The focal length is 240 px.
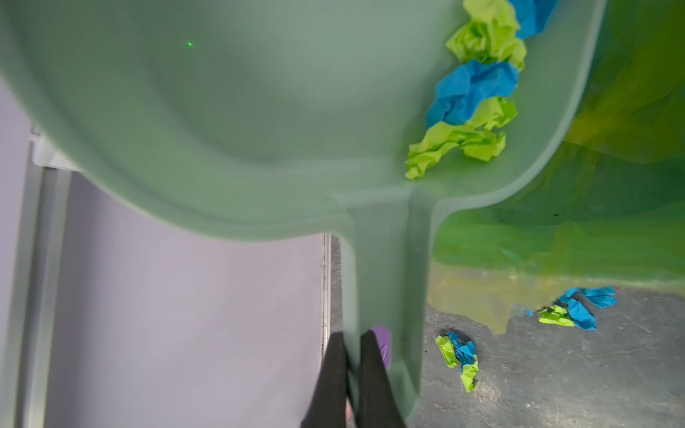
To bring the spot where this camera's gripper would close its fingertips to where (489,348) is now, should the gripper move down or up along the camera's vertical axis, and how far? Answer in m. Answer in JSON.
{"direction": "down", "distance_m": 0.118}

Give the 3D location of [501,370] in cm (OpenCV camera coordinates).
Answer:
(19.6, 18.9, 30.5)

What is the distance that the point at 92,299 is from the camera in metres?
0.29

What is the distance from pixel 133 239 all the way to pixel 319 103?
37.0 cm

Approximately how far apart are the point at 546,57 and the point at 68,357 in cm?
47.3

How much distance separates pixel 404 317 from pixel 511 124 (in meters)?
0.08

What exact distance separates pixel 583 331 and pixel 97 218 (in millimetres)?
576

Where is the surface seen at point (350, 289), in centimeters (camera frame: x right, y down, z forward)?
(0.1, 2.2, 7.2)

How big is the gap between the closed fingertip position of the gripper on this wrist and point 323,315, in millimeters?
471

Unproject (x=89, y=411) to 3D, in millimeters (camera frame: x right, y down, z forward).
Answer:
(-302, 220, 281)

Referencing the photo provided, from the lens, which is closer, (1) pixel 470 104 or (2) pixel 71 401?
(1) pixel 470 104

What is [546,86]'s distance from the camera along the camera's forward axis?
0.09 meters

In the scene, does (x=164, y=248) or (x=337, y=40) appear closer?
(x=337, y=40)

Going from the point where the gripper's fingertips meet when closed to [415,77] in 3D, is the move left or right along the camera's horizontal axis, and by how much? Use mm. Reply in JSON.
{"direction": "right", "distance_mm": 27}

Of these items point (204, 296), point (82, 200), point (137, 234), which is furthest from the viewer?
point (204, 296)

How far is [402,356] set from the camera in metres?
0.09

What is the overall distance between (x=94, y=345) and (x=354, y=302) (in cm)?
39.3

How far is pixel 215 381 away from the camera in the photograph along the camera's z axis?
396mm

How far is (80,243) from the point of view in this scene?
0.28m

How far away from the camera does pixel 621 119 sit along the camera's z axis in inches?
9.11

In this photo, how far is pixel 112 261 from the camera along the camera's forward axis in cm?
30.4

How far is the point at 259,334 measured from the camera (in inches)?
18.00

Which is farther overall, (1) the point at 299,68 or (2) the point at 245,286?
(2) the point at 245,286

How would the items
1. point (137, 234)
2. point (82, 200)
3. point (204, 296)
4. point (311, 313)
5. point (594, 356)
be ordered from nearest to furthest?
point (594, 356) < point (82, 200) < point (137, 234) < point (204, 296) < point (311, 313)

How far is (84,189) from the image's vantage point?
28.6 centimetres

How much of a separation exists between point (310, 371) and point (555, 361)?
448mm

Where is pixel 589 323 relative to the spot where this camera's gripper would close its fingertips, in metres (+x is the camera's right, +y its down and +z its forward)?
(0.259, 0.061, 0.161)
